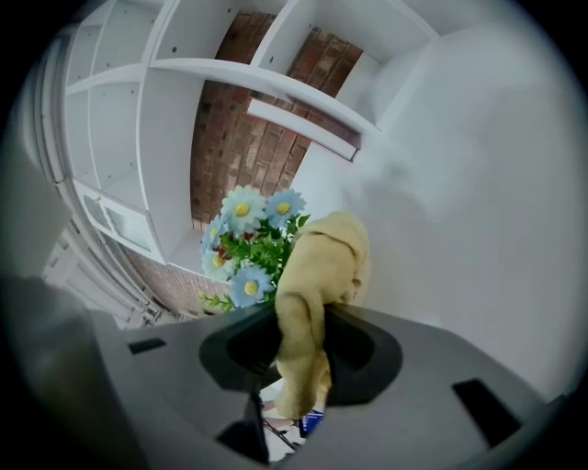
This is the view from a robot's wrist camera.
**ok so the surface at (308, 289) and the surface at (426, 189), which one is further away from the camera in this shot
Answer in a sentence.**
Of the surface at (308, 289) and the surface at (426, 189), the more remote from the camera is the surface at (426, 189).

**Check whether the distance from the camera to the bunched yellow cloth at (317, 285) is below 42 millimetres. Return a boolean.**
false

**Depth to the surface at (309, 340), please. I need it in mm. Answer in a sentence.**
From the lens, the surface at (309, 340) is about 86 millimetres away.

**From this vantage point, how far off is the surface at (419, 216)? I need it in mm. Answer in a sentence.**
The surface at (419, 216) lies at roughly 127 millimetres from the camera.

**How much distance separates the camera from the surface at (378, 130)? I need it in mm. Answer in a sentence.**
The depth of the surface at (378, 130) is 204 millimetres.

**What's the distance from my viewpoint to the surface at (301, 279)? I need it in mm. Answer in a sentence.**
The estimated depth of the surface at (301, 279) from the camera is 95 millimetres.

**the depth at the surface at (300, 298)? I need it in mm. Answer in a sentence.**
The estimated depth of the surface at (300, 298) from the camera is 91 millimetres.

